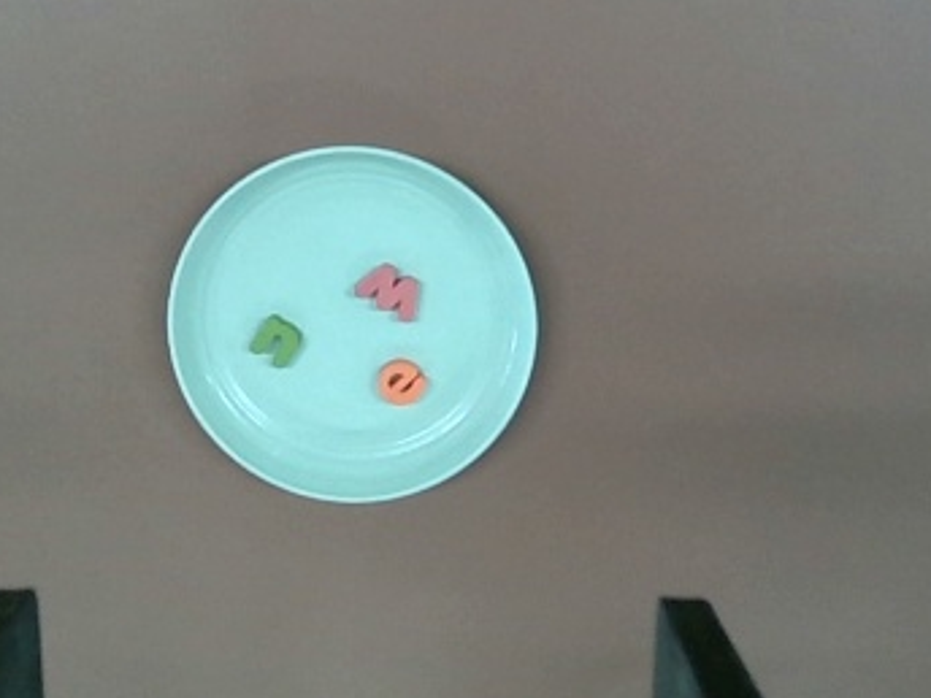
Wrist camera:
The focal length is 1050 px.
The side-to-side move that centers the gripper on the plate located at (301, 277) is 5.4 cm left.
The gripper's remaining advance to be level with the plate located at (301, 277) is 41.7 cm.
